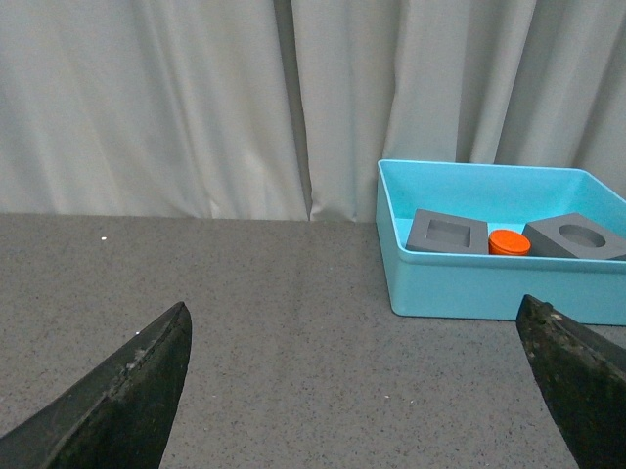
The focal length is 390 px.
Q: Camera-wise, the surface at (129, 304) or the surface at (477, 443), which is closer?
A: The closer one is the surface at (477, 443).
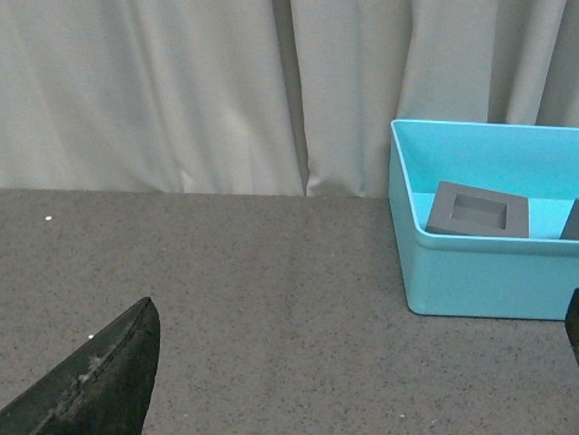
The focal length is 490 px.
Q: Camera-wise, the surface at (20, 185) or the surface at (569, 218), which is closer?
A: The closer one is the surface at (569, 218).
